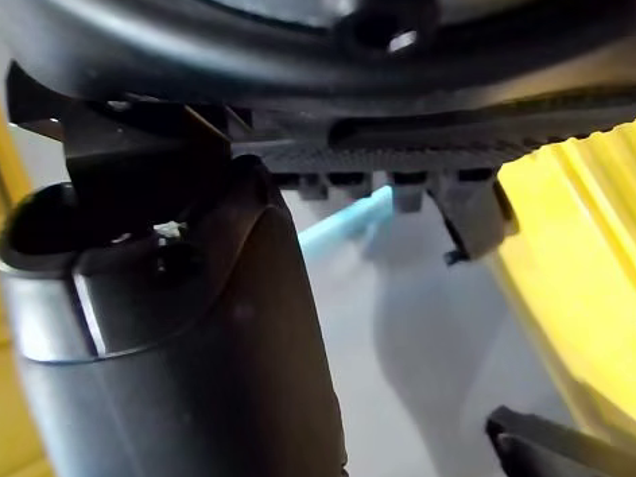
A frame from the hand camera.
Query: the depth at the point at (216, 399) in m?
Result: approximately 0.062 metres
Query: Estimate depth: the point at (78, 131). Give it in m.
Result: approximately 0.066 metres
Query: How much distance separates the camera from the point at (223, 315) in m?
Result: approximately 0.060 metres
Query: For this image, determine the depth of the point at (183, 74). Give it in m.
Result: approximately 0.053 metres
